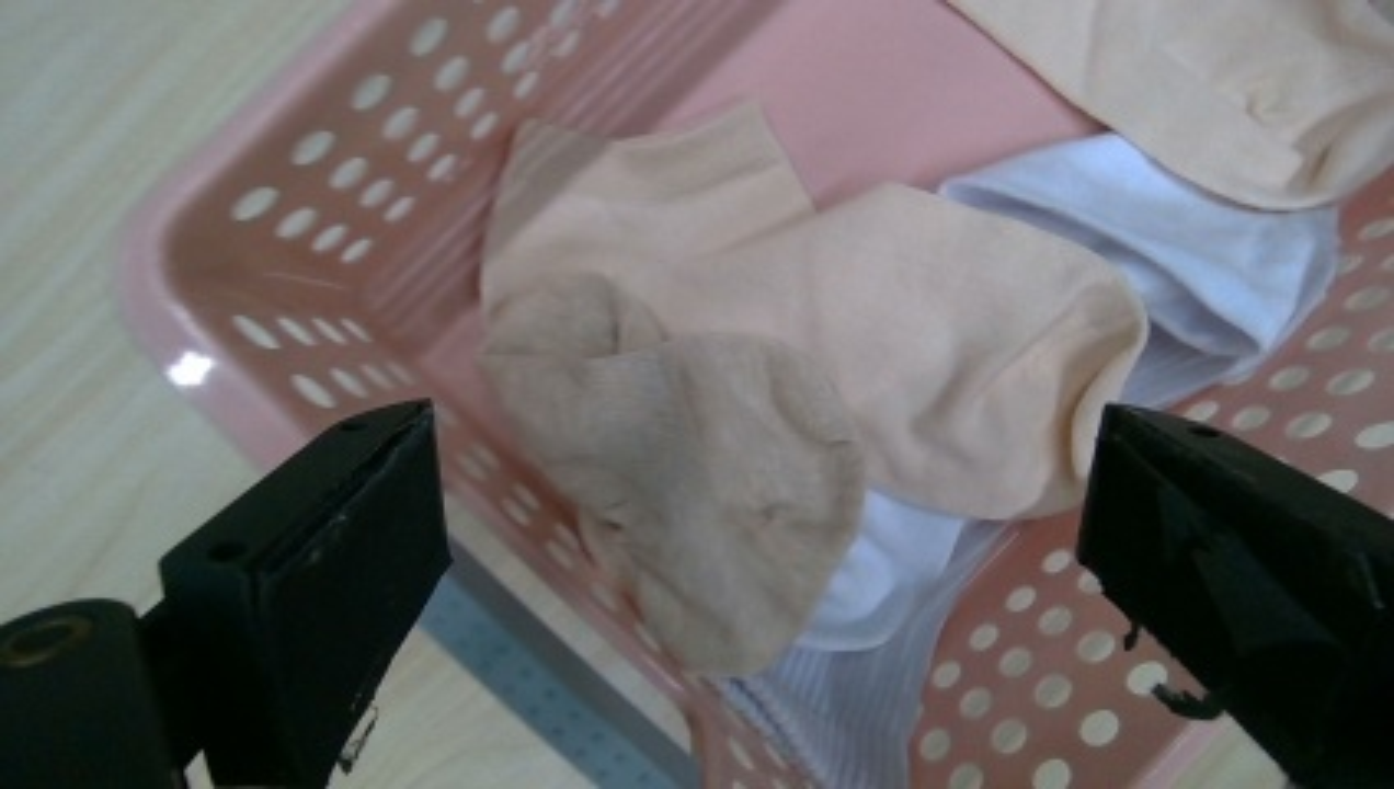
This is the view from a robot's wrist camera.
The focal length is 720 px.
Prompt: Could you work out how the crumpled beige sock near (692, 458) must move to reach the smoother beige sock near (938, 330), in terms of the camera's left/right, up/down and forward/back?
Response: 2.6 in to the right / 1.3 in up / 1.2 in forward

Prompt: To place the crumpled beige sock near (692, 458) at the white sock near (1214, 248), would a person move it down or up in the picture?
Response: up

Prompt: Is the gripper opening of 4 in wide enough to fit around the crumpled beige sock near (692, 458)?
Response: yes

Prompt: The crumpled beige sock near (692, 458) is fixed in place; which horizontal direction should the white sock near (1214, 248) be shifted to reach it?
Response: left

